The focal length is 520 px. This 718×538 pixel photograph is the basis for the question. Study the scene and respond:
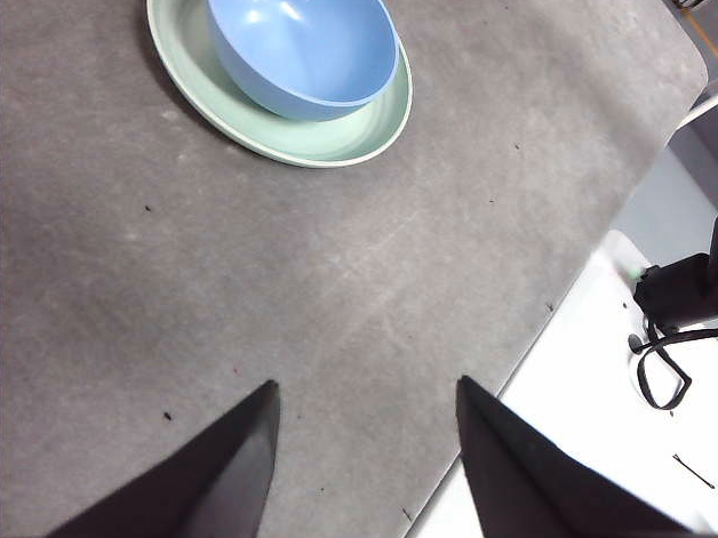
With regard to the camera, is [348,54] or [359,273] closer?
[359,273]

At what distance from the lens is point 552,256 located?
0.48m

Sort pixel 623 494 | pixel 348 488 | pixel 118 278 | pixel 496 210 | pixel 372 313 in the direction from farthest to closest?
pixel 496 210, pixel 372 313, pixel 348 488, pixel 118 278, pixel 623 494

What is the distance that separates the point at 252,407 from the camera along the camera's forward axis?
106mm

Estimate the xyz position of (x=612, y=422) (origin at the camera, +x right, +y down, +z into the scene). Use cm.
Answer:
(21.7, 13.1, 44.3)

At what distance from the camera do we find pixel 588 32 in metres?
0.65

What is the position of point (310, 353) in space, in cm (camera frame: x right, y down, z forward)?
(-3.1, 5.5, 33.4)

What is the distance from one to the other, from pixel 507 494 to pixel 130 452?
0.24 m

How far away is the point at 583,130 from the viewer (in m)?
0.57

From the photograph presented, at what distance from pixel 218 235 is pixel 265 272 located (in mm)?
37

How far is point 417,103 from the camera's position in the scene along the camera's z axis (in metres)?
0.46

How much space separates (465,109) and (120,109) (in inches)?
11.86

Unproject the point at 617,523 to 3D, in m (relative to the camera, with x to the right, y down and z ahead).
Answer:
(0.034, 0.033, 0.067)

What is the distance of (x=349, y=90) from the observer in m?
0.39

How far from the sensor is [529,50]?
574 millimetres

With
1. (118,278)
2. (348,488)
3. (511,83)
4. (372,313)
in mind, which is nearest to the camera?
(118,278)

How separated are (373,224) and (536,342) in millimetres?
172

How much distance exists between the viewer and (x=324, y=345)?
0.34m

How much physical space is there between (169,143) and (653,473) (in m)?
0.47

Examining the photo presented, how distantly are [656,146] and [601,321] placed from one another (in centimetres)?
29.3

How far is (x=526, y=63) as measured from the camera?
0.56m

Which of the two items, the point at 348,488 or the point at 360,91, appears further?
the point at 360,91

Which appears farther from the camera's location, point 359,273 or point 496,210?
point 496,210
